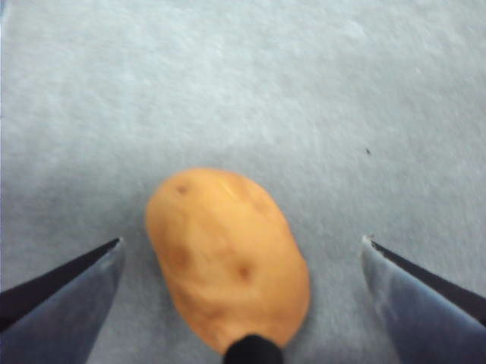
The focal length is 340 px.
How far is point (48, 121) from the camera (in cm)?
20.3
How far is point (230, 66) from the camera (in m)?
0.241
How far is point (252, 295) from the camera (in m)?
0.128
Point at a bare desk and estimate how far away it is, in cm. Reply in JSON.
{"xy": [304, 92], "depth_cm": 24.1}
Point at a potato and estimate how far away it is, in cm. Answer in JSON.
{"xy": [228, 262], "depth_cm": 13.0}
